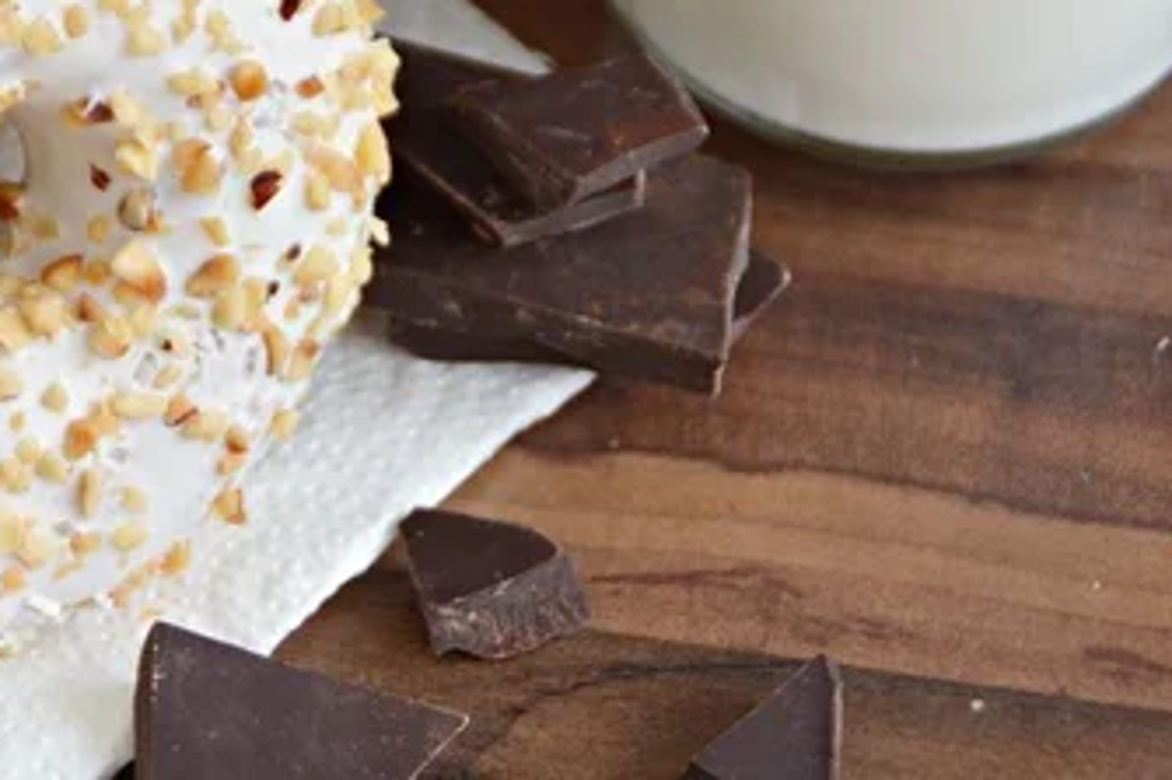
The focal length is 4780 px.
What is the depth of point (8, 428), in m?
0.43
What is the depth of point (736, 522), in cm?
45.6
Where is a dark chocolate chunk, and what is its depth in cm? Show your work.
Location: (579, 285)
Edges: (369, 299), (743, 271)
Size in pixels = sqrt((743 - 369)^2 + (299 - 271)^2) = 375 px
Actual size: about 3.6 cm
Depth = focal length * actual size / size in pixels = 4780 * 3.6 / 375 = 45.9 cm
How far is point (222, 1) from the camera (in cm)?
43.4
